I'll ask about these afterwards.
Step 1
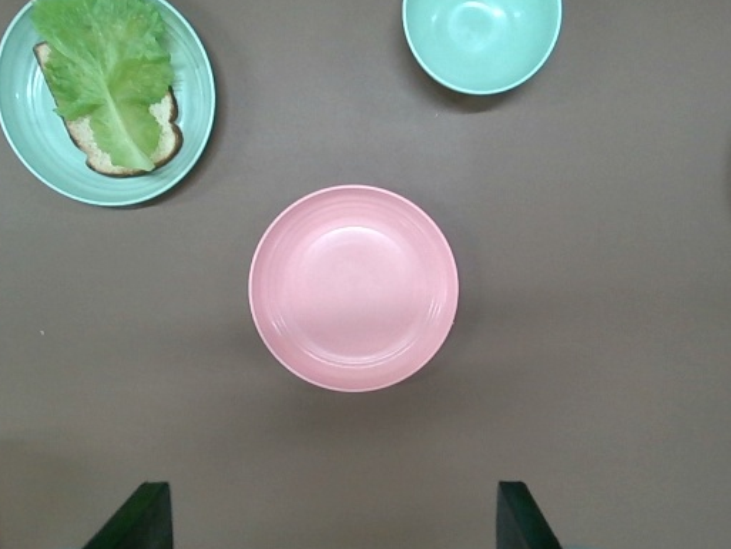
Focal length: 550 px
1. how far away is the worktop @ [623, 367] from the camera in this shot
Roughly 55.3 centimetres.
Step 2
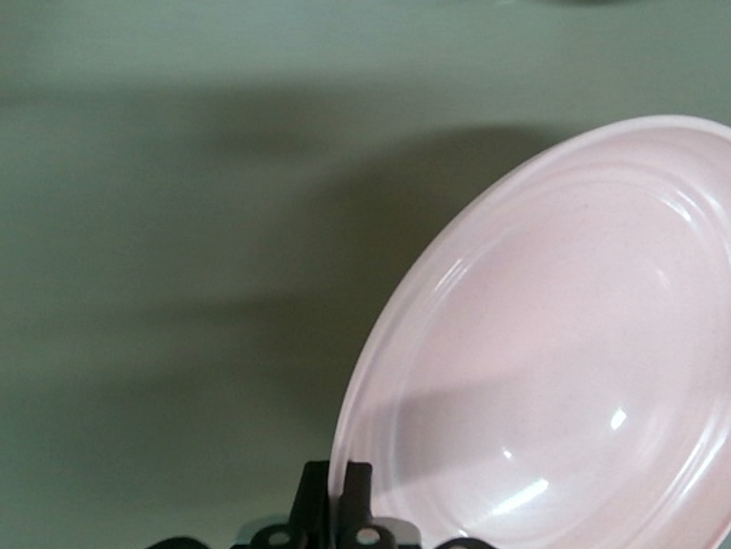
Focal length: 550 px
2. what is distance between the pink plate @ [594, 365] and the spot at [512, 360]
Roughly 3.4 centimetres.
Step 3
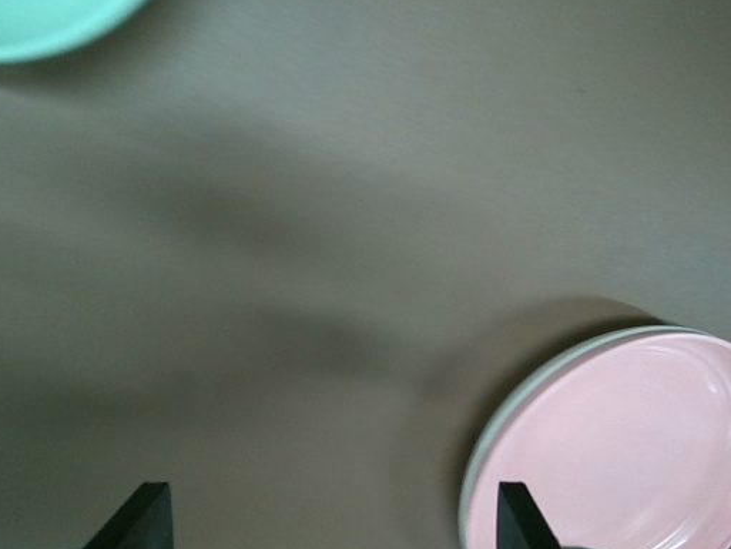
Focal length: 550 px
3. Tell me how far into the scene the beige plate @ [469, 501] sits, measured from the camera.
Roughly 29.2 centimetres.
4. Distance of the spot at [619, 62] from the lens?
Roughly 26.7 centimetres.
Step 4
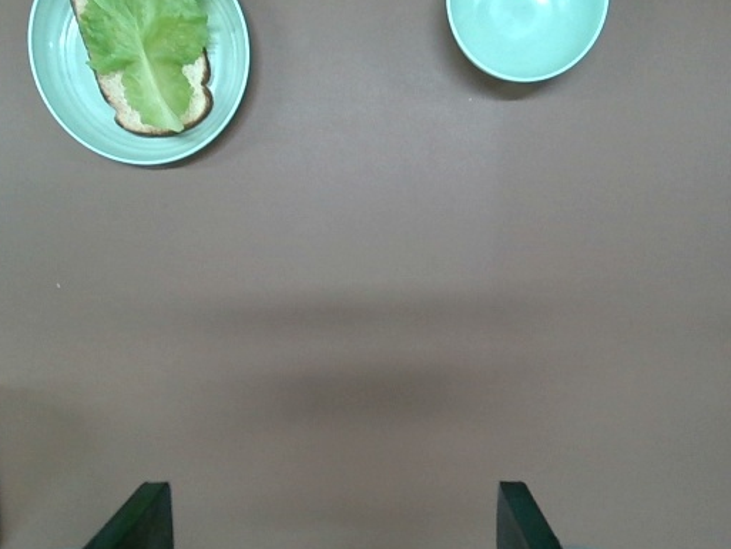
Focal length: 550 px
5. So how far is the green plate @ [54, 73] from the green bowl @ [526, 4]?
Roughly 43.7 centimetres.
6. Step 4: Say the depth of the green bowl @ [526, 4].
Roughly 49.7 centimetres.
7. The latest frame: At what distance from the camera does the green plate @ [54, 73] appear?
Roughly 51.5 centimetres.
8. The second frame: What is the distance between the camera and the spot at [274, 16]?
Roughly 22.4 centimetres.
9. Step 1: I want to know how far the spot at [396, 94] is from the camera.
Roughly 52.6 centimetres.
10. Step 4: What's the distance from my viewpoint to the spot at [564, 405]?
Roughly 55.9 centimetres.
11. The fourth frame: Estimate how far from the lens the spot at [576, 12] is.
Roughly 47.9 centimetres.
